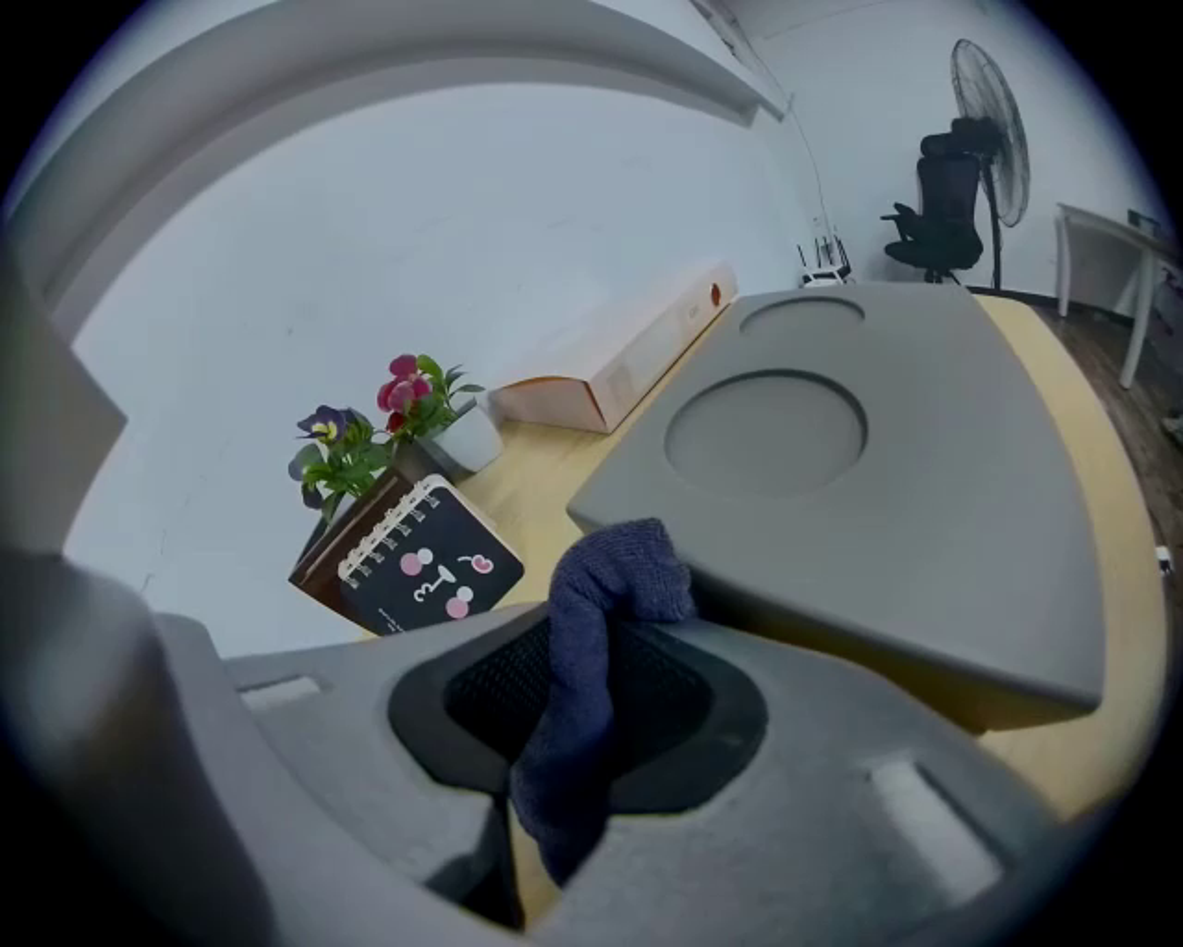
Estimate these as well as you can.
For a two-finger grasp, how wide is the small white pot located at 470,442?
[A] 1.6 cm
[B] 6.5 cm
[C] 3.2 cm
B

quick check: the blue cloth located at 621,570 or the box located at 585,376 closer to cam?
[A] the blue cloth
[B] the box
A

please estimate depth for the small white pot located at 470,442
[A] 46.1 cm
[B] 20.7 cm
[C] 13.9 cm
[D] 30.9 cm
D

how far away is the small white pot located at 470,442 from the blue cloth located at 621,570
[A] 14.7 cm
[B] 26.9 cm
B

